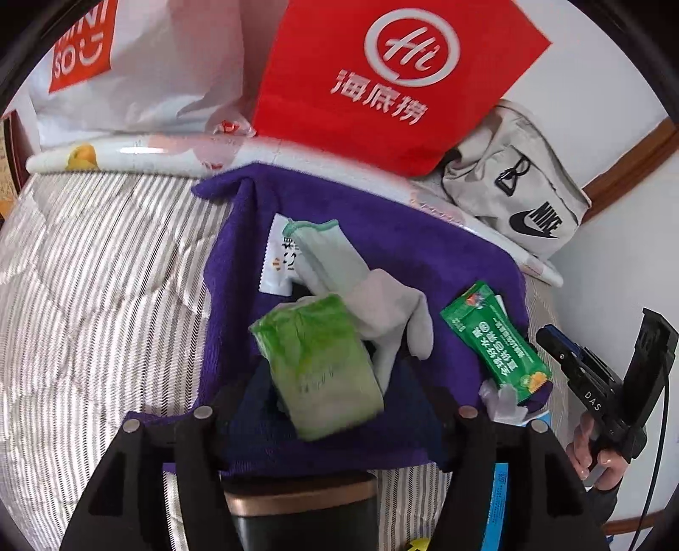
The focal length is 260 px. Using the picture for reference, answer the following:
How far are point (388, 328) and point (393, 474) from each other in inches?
4.91

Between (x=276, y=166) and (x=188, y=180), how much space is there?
8.5 cm

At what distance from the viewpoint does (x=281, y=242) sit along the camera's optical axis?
19.3 cm

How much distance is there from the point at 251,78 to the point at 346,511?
350 millimetres

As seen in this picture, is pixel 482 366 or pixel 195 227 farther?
pixel 482 366

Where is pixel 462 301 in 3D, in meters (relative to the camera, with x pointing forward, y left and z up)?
(0.237, -0.125, -0.007)

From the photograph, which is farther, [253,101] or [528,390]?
[253,101]

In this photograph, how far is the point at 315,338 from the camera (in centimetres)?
13.5

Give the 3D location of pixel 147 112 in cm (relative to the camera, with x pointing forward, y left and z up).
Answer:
(13.1, 15.5, 14.9)

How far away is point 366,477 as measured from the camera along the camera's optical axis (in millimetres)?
109

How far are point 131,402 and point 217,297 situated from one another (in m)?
0.097

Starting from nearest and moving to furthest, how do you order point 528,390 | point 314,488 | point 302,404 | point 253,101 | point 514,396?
point 314,488, point 302,404, point 514,396, point 528,390, point 253,101

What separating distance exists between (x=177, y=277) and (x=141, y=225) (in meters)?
0.059

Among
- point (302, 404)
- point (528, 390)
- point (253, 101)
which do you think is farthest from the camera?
point (253, 101)

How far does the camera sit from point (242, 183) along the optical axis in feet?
0.547

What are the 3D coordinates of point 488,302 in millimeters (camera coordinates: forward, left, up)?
(223, -148, -8)

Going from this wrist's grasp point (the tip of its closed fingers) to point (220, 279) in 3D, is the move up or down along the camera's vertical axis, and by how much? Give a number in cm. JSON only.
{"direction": "up", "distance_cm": 4.3}

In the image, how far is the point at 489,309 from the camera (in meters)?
0.221

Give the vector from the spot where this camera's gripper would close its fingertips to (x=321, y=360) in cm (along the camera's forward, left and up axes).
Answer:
(0.2, 0.7, 0.0)

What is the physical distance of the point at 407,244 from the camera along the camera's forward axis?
0.247 metres

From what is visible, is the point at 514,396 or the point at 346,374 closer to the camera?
the point at 346,374

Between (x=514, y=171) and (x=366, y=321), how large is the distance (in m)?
0.302

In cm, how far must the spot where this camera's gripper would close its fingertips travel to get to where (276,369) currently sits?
3.1

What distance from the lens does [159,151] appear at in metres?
0.154

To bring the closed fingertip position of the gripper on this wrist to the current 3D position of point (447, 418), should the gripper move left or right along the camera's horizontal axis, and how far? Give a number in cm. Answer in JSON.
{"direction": "right", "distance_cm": 3.6}

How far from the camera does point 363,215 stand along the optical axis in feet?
0.725

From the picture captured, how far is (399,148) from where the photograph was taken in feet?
0.839
